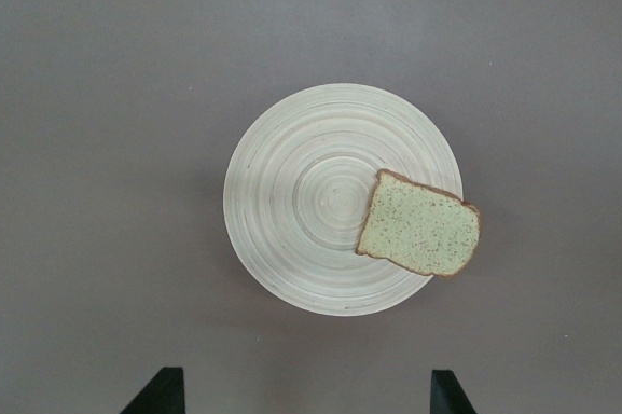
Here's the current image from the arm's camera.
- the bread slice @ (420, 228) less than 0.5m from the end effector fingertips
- Yes
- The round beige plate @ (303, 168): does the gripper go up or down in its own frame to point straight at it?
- Up
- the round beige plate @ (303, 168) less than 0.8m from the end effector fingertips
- Yes
